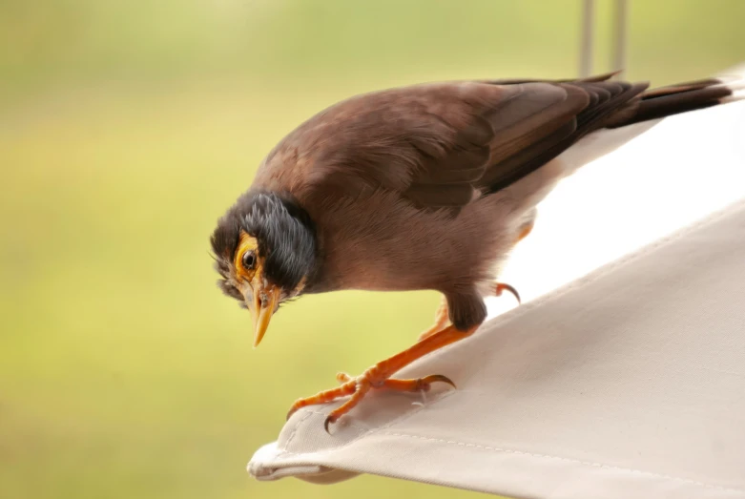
3D distance between the bird at pixel (424, 197) and the spot at pixel (359, 269) (inches): 1.4
camera depth of the bird at pixel (424, 197) (inches): 18.3
distance camera to the spot at pixel (359, 269) (inches): 18.2
3D dist the spot at pixel (744, 418) to the spot at pixel (495, 398) (inches): 3.2
camera depth of the spot at pixel (495, 398) (inches): 16.4
the spot at pixel (707, 292) depth from viewpoint (inches): 17.4
viewer distance to the spot at pixel (744, 418) (inches): 15.0
